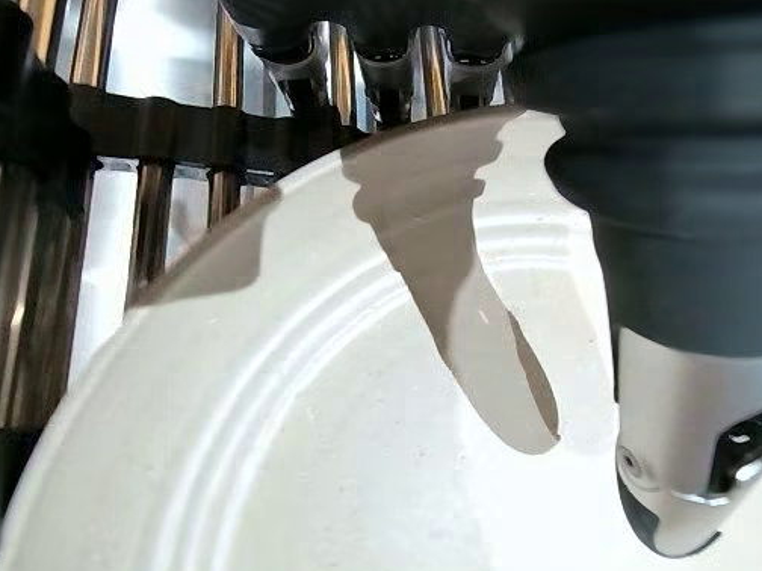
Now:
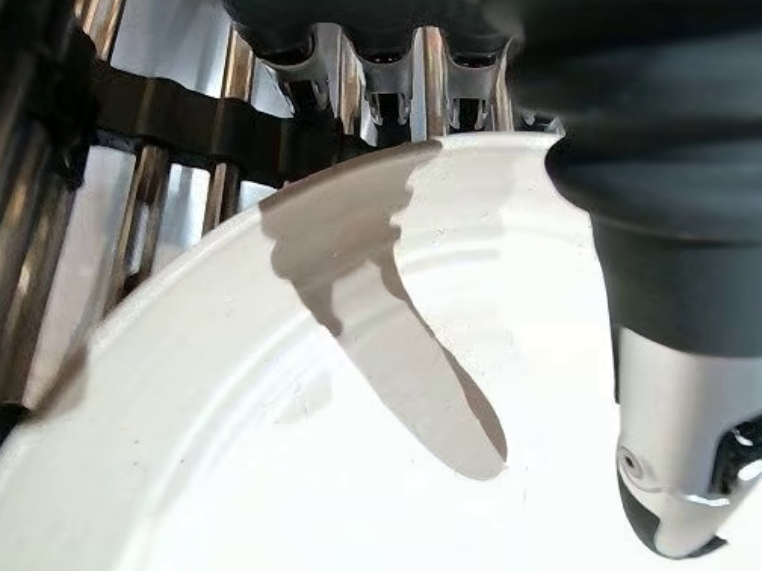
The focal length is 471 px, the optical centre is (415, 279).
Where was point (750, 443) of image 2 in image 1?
on the gripper
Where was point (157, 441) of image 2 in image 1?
[279, 353]
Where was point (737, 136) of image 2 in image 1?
on the gripper
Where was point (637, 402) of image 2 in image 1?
on the gripper
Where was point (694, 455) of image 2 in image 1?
on the gripper
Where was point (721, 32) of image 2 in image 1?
on the gripper
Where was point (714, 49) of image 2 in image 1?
on the gripper
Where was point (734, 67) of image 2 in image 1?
on the gripper
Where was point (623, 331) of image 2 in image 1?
on the gripper
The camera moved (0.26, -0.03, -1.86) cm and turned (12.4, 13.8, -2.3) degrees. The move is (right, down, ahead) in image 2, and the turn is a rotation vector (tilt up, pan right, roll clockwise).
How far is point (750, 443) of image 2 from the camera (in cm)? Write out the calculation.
Match in image 1: it moves with the camera, so can't triangulate
Depth ≈ 6.7 cm
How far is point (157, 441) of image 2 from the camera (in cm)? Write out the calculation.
Match in image 1: (279, 353)
Lens distortion: small
Corrected for the turn = (279, 353) rotated by (-12.4, -13.8, 2.3) degrees = (124, 469)
Disparity in x = 124 − 157 = -33 px
Pixels from centre = 124 − 415 = -291 px
Depth = (focal length × move right − pixels from centre × move ahead) ÷ disparity = (471 × 0.26 − (-291) × (-1.86)) ÷ (-33) = (122.46 − 541.26) ÷ (-33) = -418.8 ÷ (-33) = 12.7 cm
